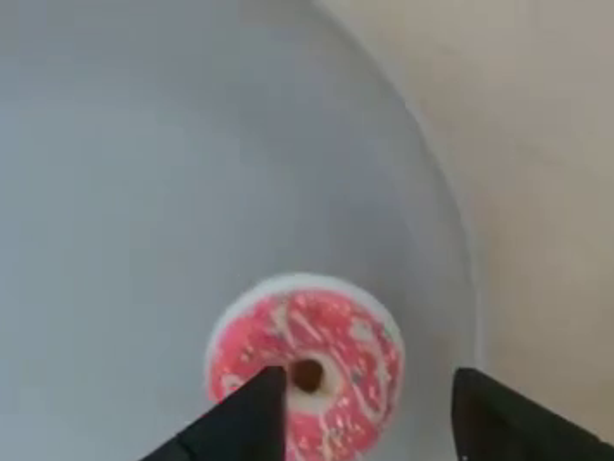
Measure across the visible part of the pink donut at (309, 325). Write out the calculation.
Actual span ~ 4.6 cm
Edge pixels: (238, 298), (382, 430)
Span in pixels = sqrt((382 - 238)**2 + (430 - 298)**2) = 195 px
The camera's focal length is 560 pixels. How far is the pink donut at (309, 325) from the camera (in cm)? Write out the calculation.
Distance = focal length * actual span / span in pixels = 560 * 4.6 / 195 = 13.2 cm
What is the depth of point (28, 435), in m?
0.151
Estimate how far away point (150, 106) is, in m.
0.129
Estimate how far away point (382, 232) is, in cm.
13.3
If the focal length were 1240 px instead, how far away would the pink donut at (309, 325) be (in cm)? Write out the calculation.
Distance = focal length * actual span / span in pixels = 1240 * 4.6 / 195 = 29.3 cm
